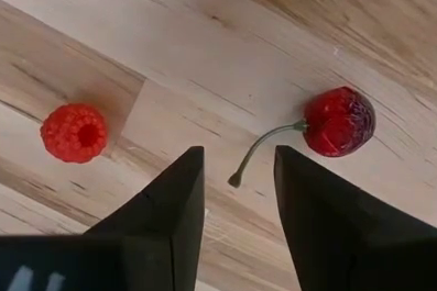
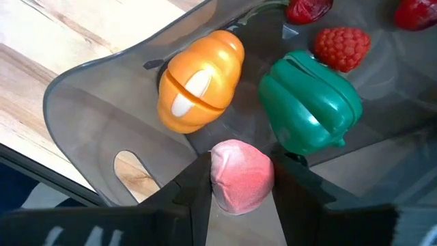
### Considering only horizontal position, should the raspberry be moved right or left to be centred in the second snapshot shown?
left

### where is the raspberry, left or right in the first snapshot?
left

